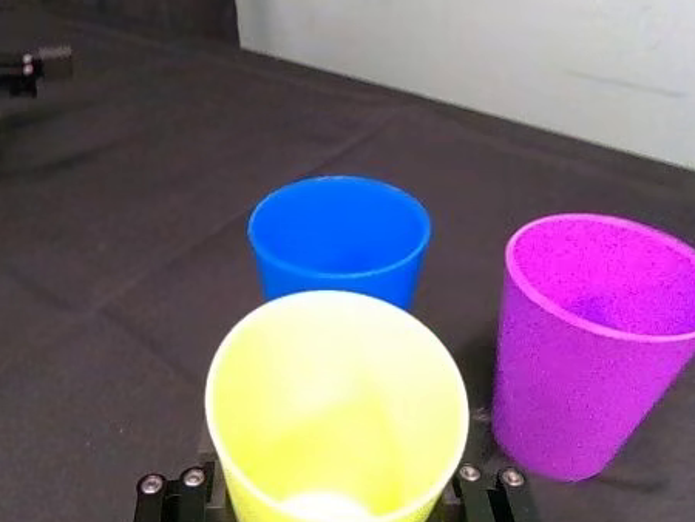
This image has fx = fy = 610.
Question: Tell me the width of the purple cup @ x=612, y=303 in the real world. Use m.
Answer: 0.060 m

